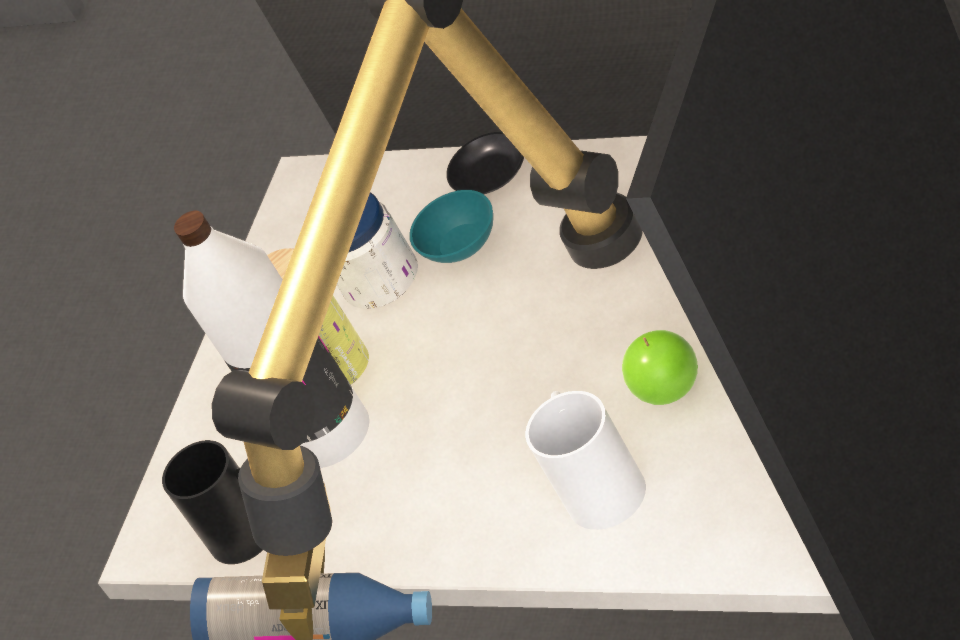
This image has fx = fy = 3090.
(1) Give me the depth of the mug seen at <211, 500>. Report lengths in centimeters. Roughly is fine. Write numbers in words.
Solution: two hundred eighty-nine centimetres
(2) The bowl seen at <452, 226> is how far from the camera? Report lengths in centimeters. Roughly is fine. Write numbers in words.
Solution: three hundred fourteen centimetres
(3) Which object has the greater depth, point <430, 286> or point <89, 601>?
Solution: point <89, 601>
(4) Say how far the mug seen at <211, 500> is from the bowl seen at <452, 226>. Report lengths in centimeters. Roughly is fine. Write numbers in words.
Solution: forty-three centimetres
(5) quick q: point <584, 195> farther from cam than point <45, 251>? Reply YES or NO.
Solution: NO
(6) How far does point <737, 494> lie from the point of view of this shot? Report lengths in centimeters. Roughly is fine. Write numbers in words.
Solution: two hundred seventy-seven centimetres
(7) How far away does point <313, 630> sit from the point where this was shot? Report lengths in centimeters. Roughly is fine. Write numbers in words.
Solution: two hundred seventy-two centimetres
